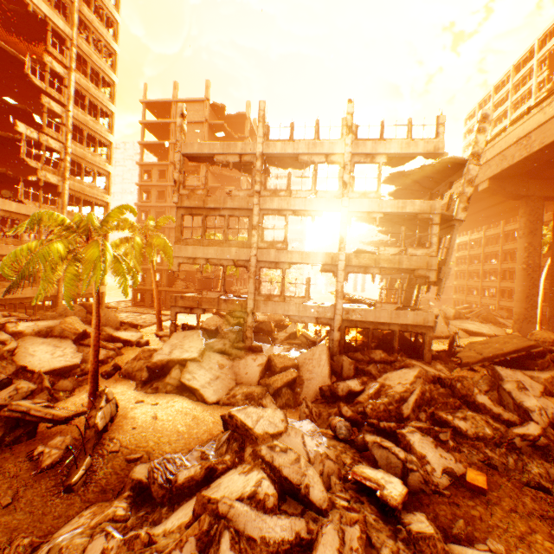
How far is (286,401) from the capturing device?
476 inches

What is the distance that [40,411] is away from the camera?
9.23 metres

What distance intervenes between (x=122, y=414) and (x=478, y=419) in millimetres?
12325

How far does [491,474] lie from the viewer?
7.20m

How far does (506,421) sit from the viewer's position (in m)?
8.73

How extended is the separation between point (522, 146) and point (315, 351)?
22.9 m

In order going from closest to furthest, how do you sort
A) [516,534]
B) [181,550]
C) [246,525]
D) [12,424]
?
[181,550] → [246,525] → [516,534] → [12,424]

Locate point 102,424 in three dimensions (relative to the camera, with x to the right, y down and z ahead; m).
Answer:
(-5.74, 4.86, 9.12)

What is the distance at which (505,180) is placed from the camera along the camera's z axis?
2570 cm

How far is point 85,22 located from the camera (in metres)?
24.1

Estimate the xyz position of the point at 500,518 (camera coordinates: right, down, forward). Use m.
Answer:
(4.79, 5.18, 5.93)

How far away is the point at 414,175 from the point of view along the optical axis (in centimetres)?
1778

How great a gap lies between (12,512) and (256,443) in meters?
5.96

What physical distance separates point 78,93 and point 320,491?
3485cm

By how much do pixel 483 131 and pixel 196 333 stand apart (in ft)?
62.7

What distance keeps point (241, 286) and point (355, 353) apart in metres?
33.4

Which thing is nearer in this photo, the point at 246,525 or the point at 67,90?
the point at 246,525

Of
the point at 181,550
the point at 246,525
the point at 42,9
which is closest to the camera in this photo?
the point at 181,550

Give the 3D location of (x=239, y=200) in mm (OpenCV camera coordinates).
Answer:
(-2205, -4485, 16219)

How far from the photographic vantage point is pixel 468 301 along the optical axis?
54.4 metres

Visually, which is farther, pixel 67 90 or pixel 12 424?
pixel 67 90

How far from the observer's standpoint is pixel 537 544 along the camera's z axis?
5.43m
